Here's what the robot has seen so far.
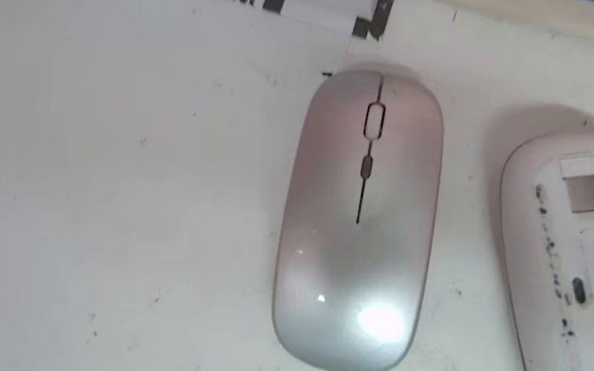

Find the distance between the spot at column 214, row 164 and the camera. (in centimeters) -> 22.5 cm.
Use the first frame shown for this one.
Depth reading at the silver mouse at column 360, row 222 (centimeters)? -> 19.0 cm.
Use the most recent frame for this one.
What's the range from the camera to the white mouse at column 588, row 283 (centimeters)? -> 17.4 cm.
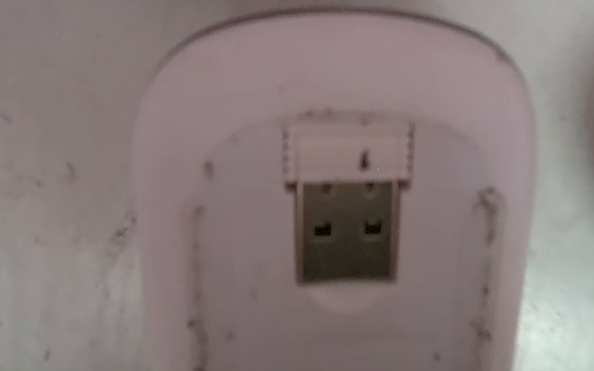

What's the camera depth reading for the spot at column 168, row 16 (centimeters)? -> 8.6 cm.
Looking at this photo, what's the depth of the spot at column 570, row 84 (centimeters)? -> 8.6 cm.
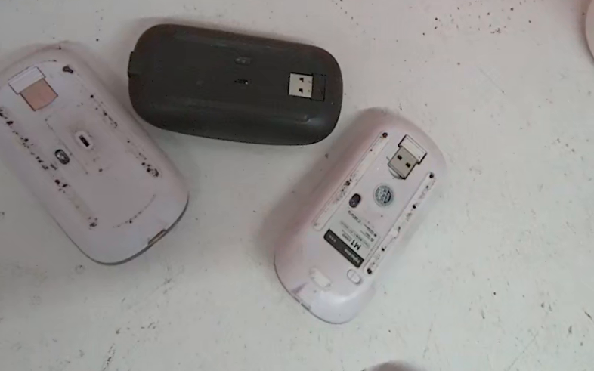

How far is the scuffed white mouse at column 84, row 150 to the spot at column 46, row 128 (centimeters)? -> 2.1 cm.
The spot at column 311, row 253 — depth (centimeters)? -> 25.3 cm.
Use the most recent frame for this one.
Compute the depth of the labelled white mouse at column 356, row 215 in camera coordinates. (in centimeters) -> 26.1 cm.
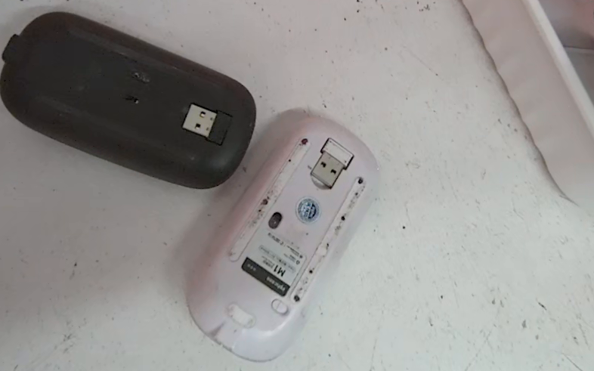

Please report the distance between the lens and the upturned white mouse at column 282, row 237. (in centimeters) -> 23.8 cm.
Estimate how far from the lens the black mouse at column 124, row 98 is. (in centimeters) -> 24.1 cm.
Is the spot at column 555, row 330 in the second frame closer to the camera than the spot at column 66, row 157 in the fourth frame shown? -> Yes.
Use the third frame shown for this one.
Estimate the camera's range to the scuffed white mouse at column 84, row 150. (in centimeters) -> 25.5 cm.
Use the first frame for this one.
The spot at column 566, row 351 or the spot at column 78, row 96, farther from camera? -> The spot at column 78, row 96.
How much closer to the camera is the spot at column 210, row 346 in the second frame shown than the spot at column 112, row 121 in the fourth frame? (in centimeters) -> 16.9 cm.
